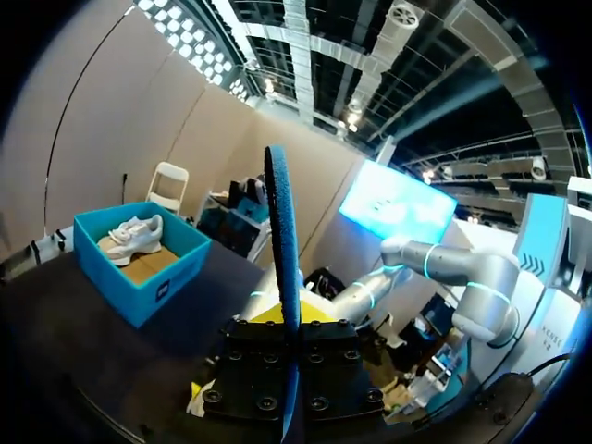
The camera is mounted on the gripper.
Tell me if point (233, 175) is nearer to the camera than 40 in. No.
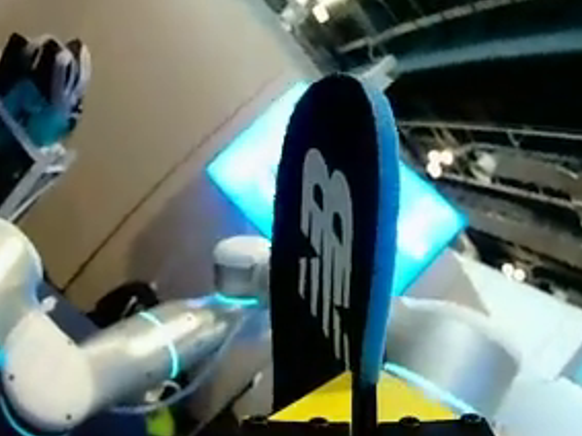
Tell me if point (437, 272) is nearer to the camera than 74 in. No.
